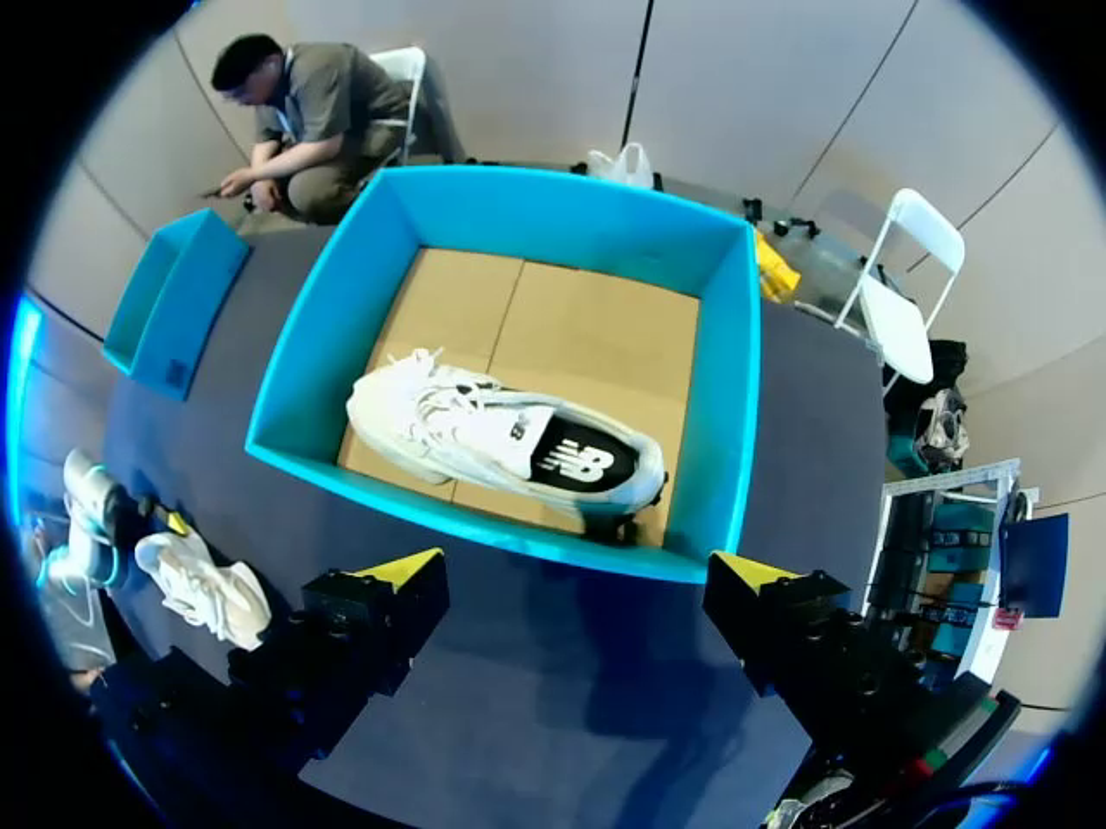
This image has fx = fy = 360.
Measured across, the shoe at (x=443, y=422) comes to 7.3cm.
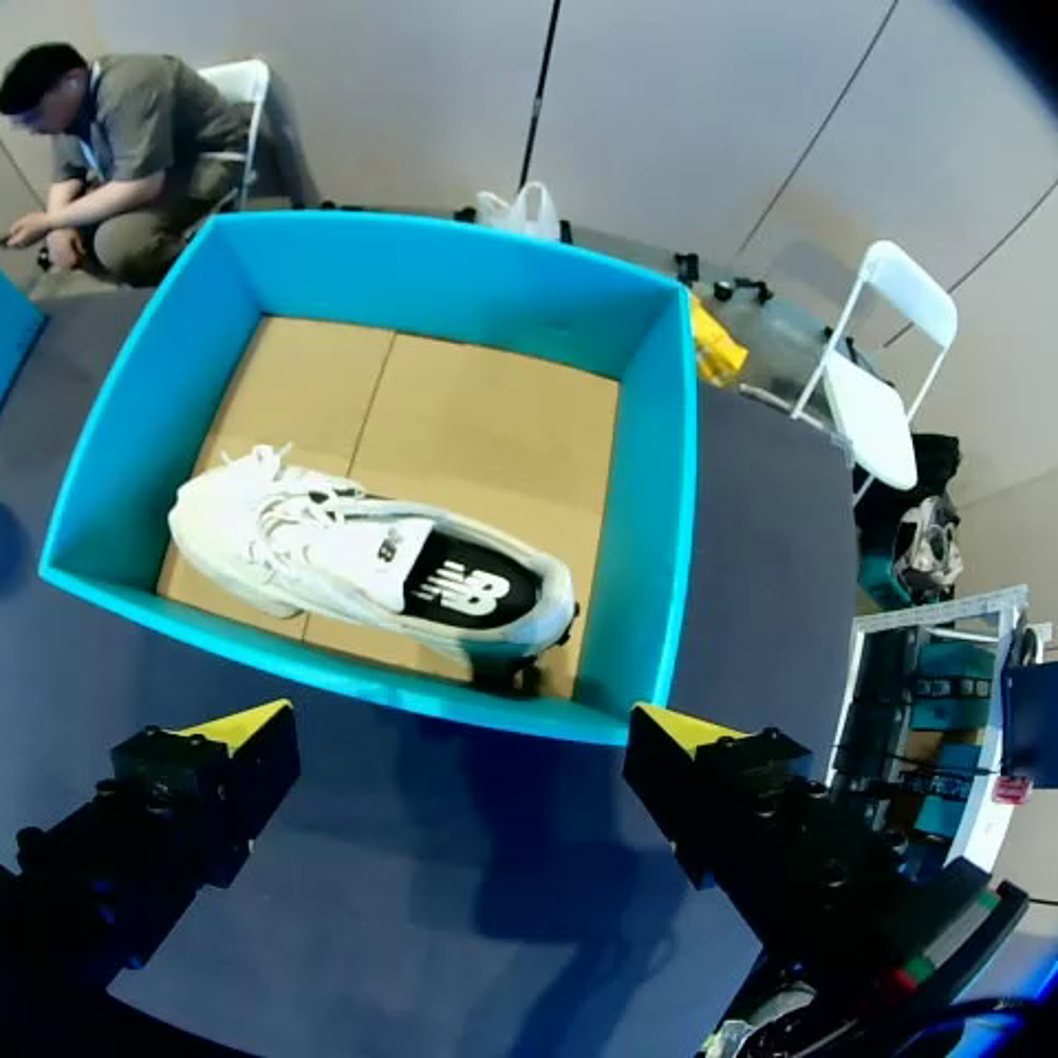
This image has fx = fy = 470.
Measured across, the white sneaker at (x=292, y=538) comes to 7.2cm.
